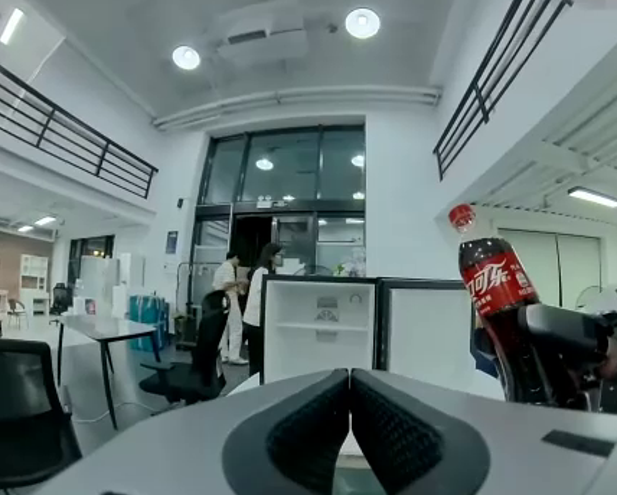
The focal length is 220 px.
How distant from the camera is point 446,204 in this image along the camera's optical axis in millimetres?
2834

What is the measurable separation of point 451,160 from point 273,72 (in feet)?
12.615

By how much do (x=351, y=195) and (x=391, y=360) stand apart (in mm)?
3733

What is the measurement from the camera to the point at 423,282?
678 mm

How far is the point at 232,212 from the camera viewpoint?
4.434 meters

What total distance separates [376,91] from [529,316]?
4780 millimetres

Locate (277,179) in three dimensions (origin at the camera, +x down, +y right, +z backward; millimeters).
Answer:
(-1407, -661, -4494)

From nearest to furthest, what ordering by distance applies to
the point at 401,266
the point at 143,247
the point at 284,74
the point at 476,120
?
the point at 476,120 < the point at 401,266 < the point at 284,74 < the point at 143,247

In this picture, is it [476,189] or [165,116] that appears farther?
[165,116]

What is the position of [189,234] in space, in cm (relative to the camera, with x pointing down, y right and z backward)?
(-29.1, -254.5, -450.5)

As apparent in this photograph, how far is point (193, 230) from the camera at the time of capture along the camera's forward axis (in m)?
4.645

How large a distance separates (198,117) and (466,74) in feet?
17.482

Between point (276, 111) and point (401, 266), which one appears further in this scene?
point (276, 111)

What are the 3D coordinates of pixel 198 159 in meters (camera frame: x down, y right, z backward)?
(-1.958, -2.497, -4.603)

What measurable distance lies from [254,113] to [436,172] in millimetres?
3966

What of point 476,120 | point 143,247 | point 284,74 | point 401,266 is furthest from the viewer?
point 143,247

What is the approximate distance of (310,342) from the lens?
0.940 m

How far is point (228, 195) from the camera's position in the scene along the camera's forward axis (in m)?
4.696

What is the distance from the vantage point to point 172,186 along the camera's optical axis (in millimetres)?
4621

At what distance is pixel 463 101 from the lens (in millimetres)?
2245

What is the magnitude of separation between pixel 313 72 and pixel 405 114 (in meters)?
2.031

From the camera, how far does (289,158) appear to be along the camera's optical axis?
453.5 cm
